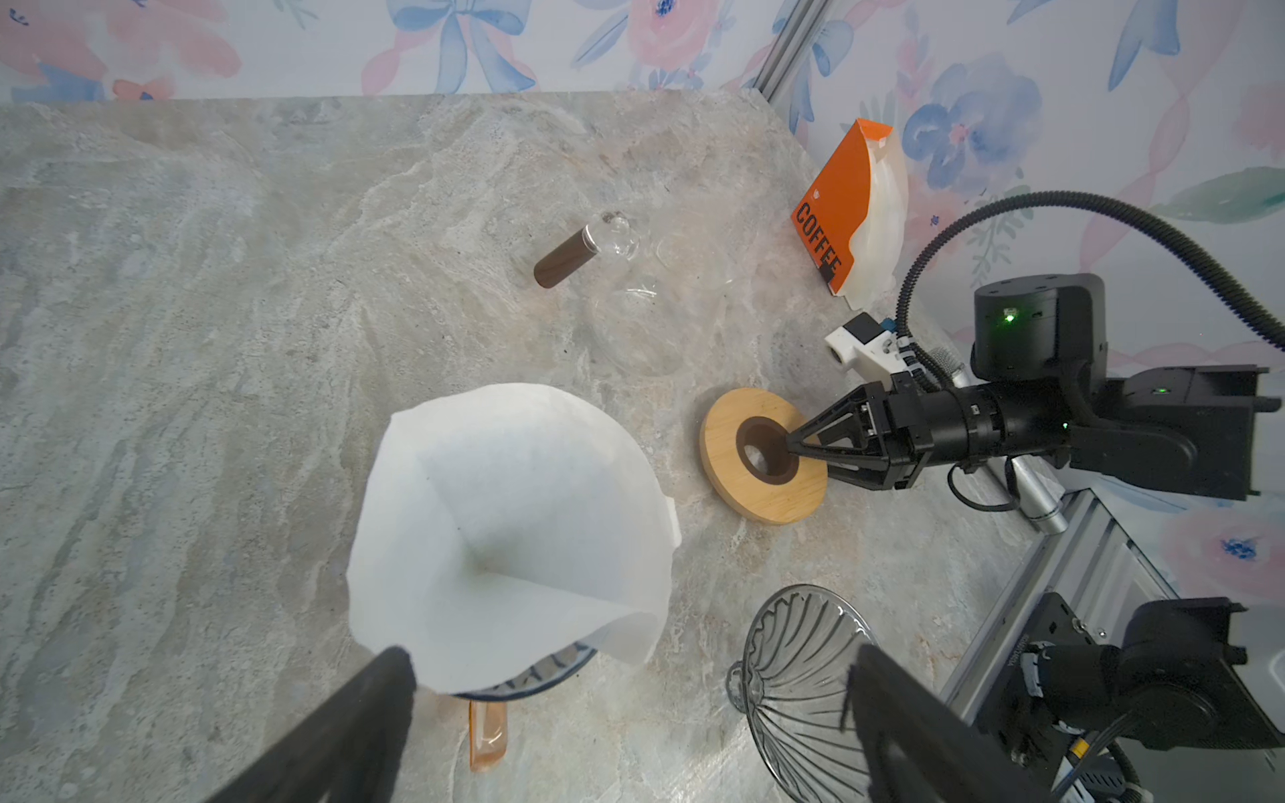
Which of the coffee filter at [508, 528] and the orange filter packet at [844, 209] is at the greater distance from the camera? the orange filter packet
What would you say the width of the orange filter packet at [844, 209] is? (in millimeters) 123 mm
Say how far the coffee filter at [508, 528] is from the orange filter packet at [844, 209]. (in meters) 0.519 m
